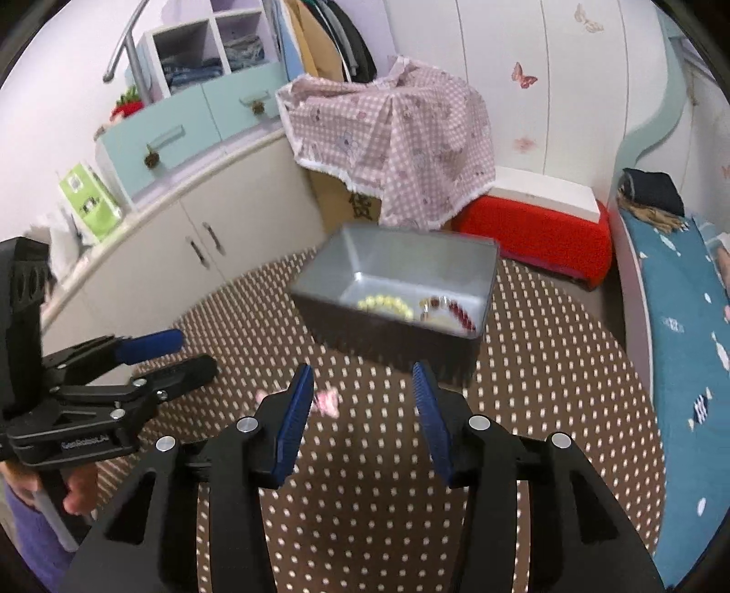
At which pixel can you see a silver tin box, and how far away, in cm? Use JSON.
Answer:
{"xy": [397, 274], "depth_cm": 27.5}

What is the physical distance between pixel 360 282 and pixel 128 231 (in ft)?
2.28

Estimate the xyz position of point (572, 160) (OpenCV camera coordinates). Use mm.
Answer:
(1014, -686, 929)

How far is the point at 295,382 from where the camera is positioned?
0.10 meters

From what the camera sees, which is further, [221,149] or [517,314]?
[221,149]

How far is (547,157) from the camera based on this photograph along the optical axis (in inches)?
39.61

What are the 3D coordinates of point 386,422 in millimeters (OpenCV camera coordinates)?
(19, 85, 190)

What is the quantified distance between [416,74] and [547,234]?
912 mm

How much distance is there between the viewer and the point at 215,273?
0.83 m

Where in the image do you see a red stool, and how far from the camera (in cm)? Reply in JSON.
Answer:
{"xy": [534, 228], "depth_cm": 100.1}

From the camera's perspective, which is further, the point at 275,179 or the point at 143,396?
the point at 275,179

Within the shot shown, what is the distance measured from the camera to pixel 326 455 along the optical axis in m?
0.18

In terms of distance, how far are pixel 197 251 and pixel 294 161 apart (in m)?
0.49

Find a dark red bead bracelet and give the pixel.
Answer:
(454,313)

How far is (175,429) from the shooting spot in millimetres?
210

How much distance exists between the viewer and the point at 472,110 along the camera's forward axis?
880 millimetres

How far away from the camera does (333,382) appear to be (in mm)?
221

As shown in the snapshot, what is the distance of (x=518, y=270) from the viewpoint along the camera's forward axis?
0.861 feet

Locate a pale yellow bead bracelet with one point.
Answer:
[386,305]

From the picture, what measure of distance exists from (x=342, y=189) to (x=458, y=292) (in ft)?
2.75

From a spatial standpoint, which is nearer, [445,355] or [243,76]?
[445,355]
